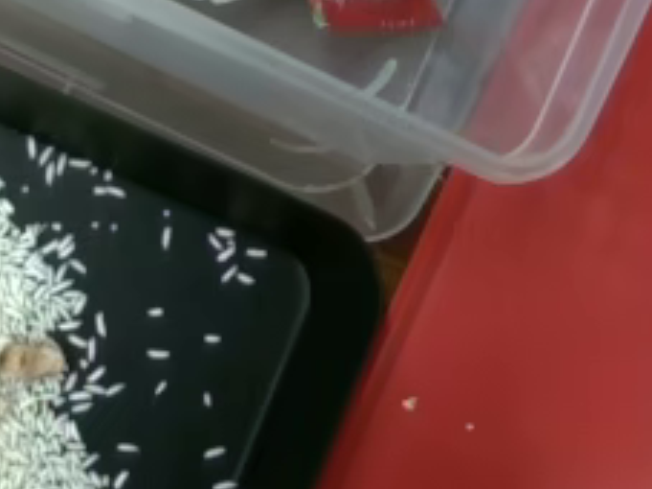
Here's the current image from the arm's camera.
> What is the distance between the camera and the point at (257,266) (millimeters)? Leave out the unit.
299
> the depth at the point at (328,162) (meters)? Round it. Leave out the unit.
0.31
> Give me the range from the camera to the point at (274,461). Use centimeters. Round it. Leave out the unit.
29
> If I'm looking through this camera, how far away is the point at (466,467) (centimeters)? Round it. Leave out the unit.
32
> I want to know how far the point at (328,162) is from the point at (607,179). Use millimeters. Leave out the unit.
104
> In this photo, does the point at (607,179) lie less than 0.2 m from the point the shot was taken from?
No.
